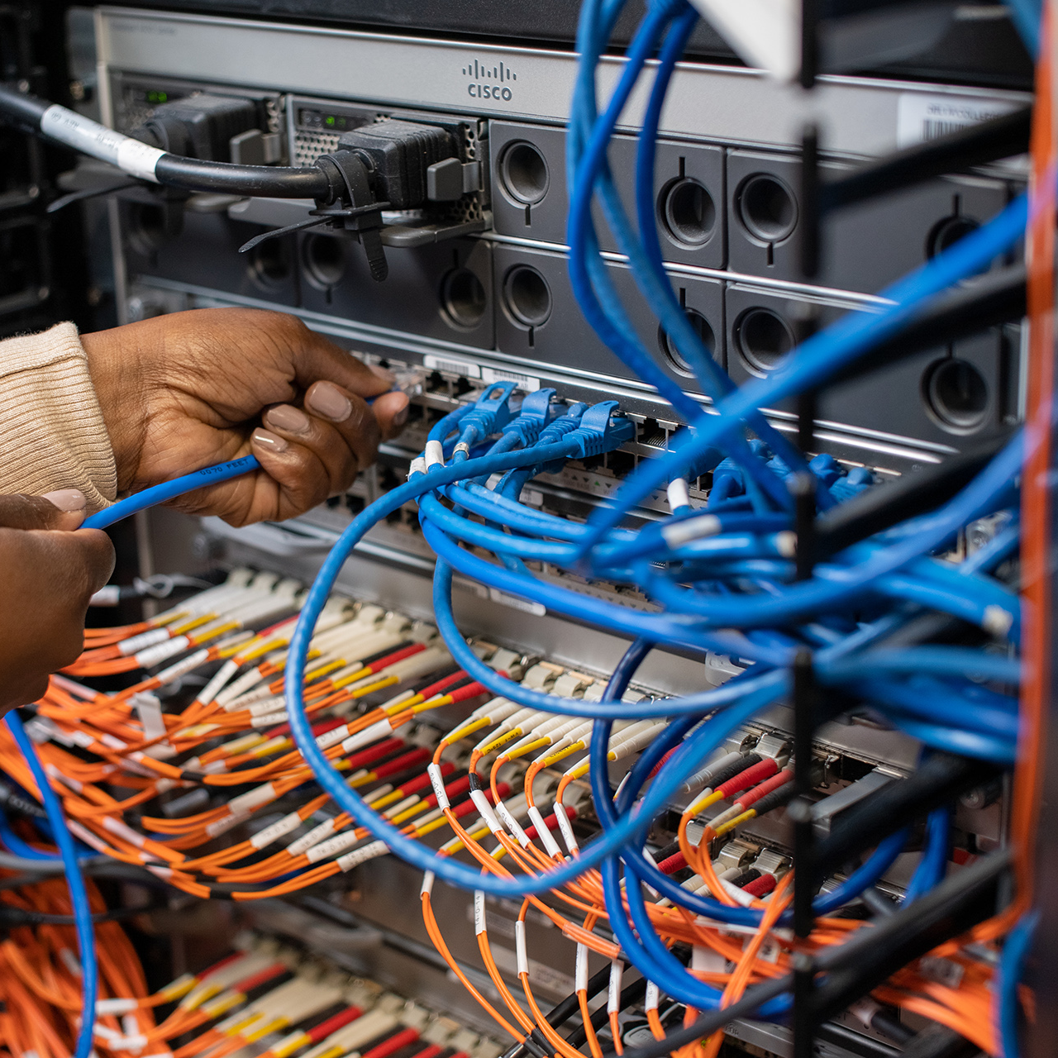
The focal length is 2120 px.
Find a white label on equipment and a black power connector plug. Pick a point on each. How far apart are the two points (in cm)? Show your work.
White label on equipment: at (102, 141), depth ≈ 103.7 cm
Black power connector plug: at (210, 131), depth ≈ 106.8 cm
Offset in the image plane ≈ 5.1 cm
Depth offset = 106.8 − 103.7 = 3.1 cm
Straight-line distance = √(offset in the image plane² + depth offset²) = √(5.1² + 3.1²) = 6.0 cm
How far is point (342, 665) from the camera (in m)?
1.080
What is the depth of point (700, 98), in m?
0.902
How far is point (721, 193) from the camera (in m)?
0.909
